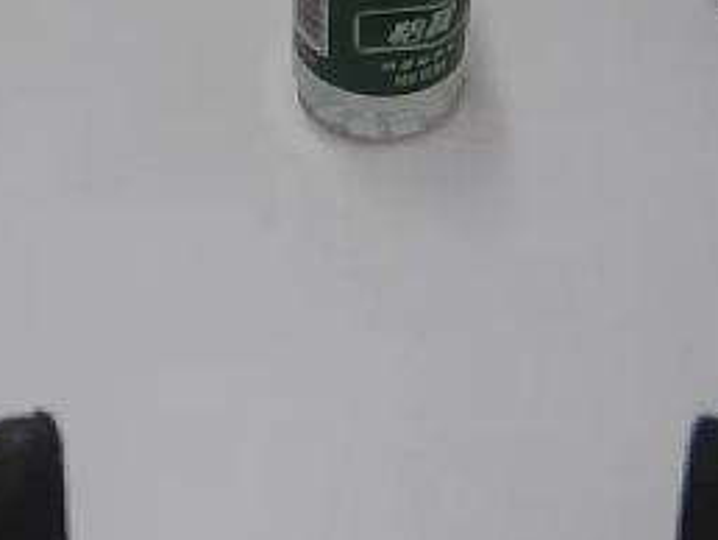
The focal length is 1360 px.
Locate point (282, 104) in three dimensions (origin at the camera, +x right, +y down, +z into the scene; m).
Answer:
(-0.026, -0.057, 0.469)

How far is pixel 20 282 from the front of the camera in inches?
16.68

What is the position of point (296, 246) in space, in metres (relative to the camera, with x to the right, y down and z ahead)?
(-0.020, -0.008, 0.434)

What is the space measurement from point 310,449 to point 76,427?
0.220 ft

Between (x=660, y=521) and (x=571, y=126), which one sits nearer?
(x=660, y=521)

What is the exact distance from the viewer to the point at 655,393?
40.7 cm

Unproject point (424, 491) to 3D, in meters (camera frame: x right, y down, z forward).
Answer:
(0.018, 0.061, 0.387)

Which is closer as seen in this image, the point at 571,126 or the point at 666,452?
the point at 666,452

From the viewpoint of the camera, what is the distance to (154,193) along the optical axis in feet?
1.46

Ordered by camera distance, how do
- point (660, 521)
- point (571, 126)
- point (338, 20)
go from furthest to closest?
point (571, 126) → point (338, 20) → point (660, 521)

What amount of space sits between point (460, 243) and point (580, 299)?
0.04m

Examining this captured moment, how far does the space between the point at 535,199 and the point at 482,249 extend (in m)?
0.03

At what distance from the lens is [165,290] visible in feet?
1.39

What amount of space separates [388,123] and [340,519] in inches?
5.42

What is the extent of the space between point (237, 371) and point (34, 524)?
0.974ft

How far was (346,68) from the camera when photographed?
433 millimetres

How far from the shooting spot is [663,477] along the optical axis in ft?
1.28

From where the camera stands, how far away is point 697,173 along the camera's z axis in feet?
1.50

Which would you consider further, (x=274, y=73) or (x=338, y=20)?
(x=274, y=73)

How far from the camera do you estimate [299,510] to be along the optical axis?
0.38 m

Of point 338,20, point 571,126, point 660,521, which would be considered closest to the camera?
point 660,521

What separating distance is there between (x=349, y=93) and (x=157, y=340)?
102 millimetres

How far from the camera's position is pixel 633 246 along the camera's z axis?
43.8 cm
